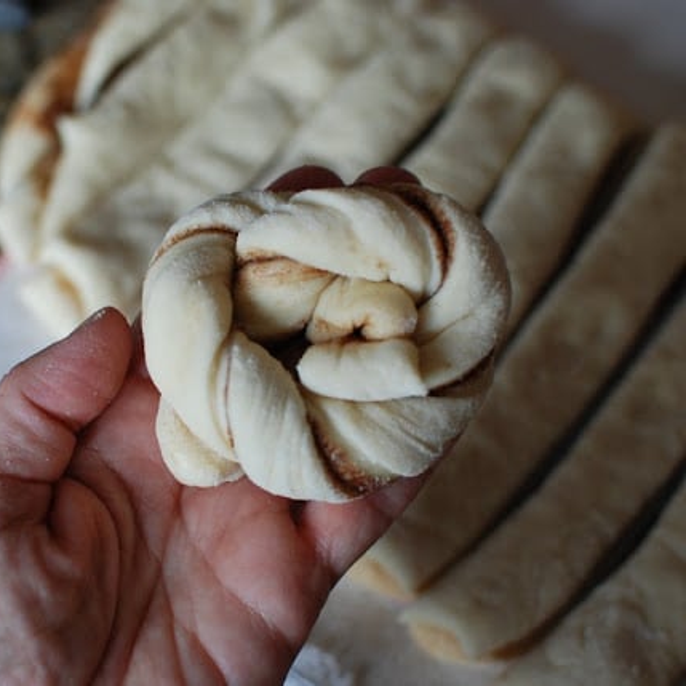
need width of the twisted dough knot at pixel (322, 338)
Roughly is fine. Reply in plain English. The width across the twisted dough knot at pixel (322, 338) works out to 8 centimetres.
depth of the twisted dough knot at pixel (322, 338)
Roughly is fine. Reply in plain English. Measured from the camera, the twisted dough knot at pixel (322, 338) is 34 centimetres away.
